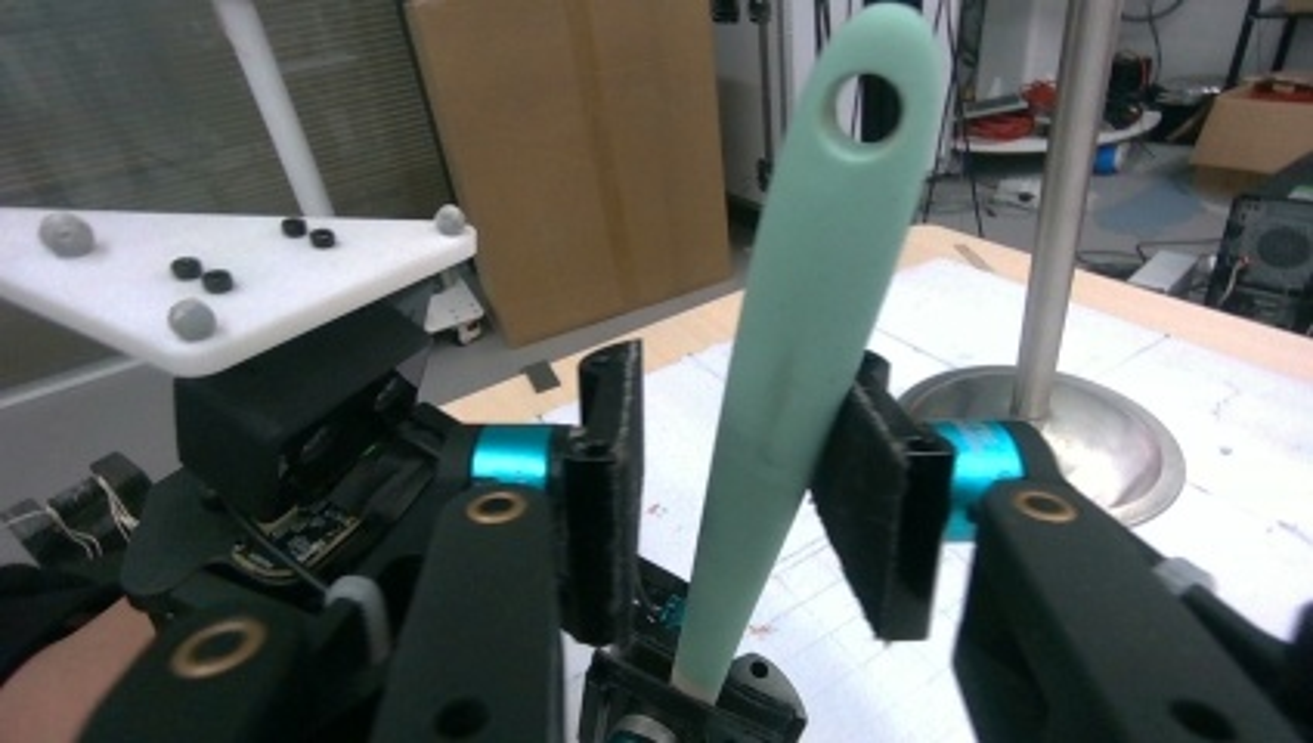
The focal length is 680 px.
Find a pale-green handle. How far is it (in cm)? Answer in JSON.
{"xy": [846, 184], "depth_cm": 7.2}
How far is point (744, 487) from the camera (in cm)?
10.4
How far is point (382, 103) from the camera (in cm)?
212.7
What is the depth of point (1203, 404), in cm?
38.8
